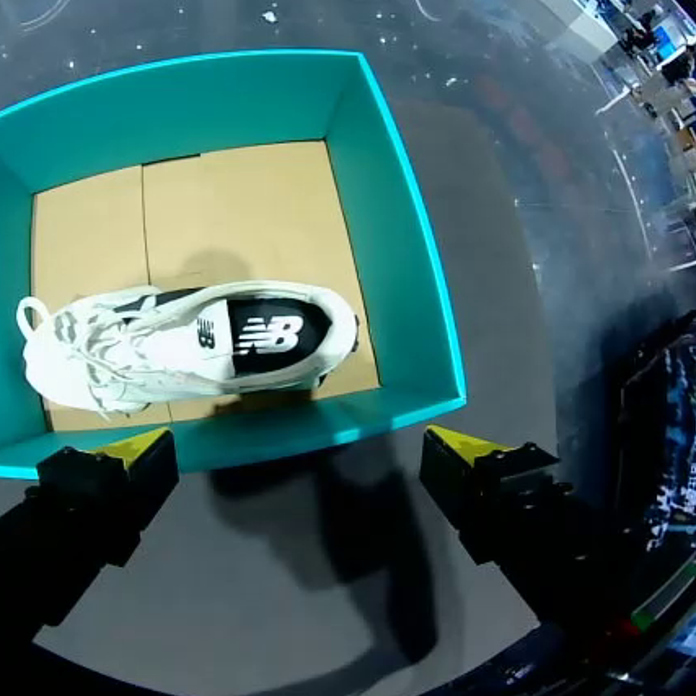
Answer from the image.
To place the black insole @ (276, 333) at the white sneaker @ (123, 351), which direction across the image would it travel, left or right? Left.
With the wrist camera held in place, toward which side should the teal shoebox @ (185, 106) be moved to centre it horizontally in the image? Right.
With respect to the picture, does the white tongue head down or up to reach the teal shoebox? Up.
